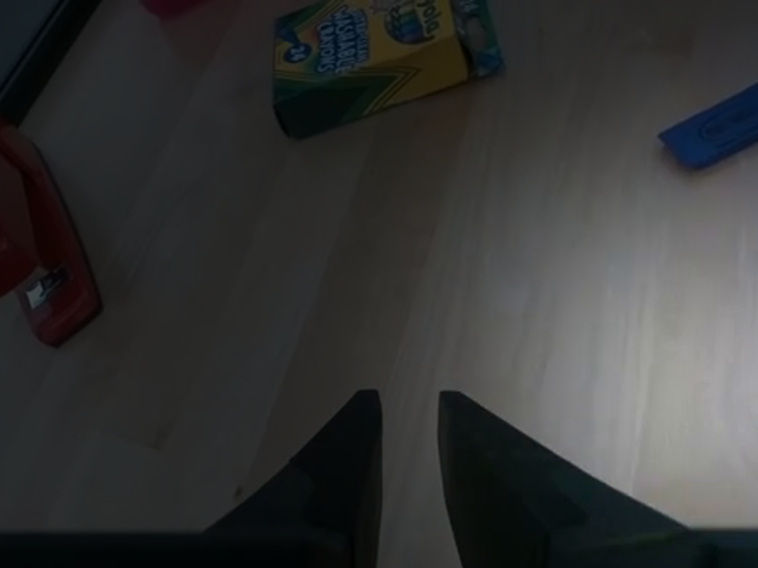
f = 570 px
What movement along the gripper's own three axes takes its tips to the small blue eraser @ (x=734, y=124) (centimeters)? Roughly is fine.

Right: 13 cm, then up: 5 cm, then forward: 13 cm.

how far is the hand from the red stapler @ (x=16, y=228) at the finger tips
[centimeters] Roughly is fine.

About 26 cm.

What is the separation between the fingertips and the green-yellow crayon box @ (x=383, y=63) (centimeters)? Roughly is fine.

About 21 cm.

